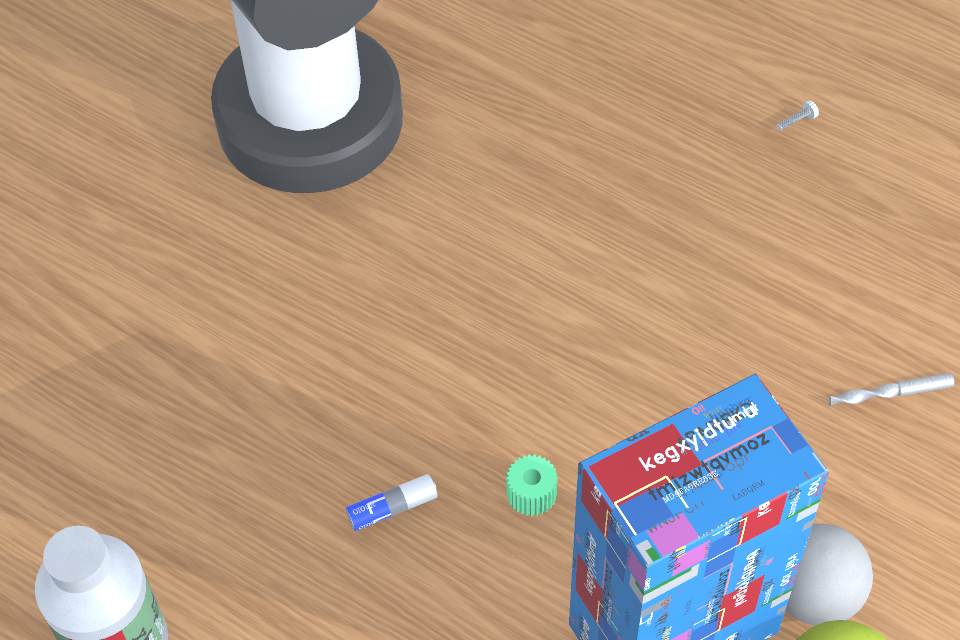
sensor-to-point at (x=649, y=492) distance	0.781 m
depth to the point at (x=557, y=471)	0.996 m
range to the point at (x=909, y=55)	1.156 m
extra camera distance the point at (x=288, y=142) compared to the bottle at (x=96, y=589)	0.223 m
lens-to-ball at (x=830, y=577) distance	0.903 m
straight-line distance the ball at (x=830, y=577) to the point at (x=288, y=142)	0.423 m
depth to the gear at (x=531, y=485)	0.969 m
